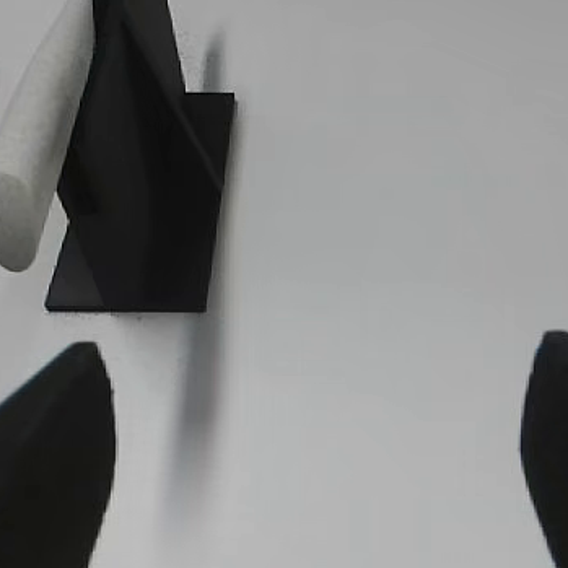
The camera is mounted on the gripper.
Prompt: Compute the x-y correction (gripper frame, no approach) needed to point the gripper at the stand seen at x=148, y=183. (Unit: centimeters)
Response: 8.1 left, 6.8 down

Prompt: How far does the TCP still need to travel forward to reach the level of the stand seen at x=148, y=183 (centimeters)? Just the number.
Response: 27.6

